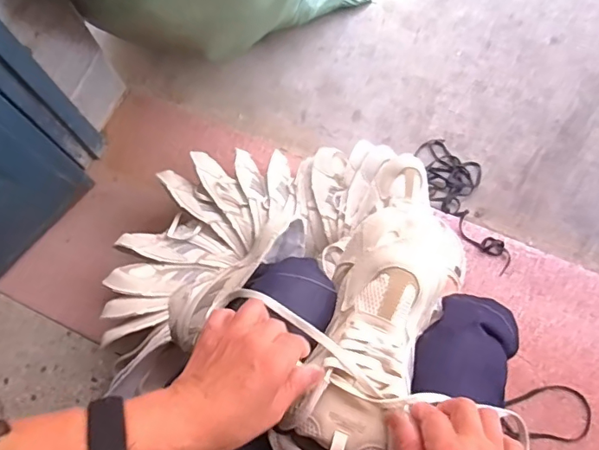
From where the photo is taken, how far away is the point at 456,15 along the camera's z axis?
1.17m

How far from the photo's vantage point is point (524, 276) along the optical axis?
0.92m

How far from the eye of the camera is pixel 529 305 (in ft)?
2.96

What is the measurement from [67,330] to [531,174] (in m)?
0.94

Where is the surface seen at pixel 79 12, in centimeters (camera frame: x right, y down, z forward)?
(-37.9, -36.6, 86.1)

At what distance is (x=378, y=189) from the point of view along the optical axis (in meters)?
0.78

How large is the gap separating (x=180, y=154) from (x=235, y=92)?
0.20m

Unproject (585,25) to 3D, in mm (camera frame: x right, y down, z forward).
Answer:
(656, -458, 1148)

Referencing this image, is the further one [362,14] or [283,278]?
[362,14]

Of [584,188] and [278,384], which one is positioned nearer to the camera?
[278,384]

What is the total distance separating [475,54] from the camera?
1121 millimetres

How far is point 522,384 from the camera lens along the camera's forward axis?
86.4 centimetres

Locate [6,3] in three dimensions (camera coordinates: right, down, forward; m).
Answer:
(-0.426, -0.323, 0.727)

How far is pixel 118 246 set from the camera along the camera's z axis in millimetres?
821

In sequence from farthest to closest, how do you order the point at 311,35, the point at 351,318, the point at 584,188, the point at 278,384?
the point at 311,35, the point at 584,188, the point at 351,318, the point at 278,384

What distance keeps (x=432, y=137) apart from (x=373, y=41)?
0.28 meters

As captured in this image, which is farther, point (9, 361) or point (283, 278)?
point (9, 361)

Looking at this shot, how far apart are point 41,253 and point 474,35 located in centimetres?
104.3

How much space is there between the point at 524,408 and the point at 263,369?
0.68 m

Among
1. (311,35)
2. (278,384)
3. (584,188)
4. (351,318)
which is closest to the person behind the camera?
(278,384)

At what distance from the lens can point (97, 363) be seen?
0.89 meters

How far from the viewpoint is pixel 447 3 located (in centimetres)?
118.1

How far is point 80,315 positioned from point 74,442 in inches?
27.64
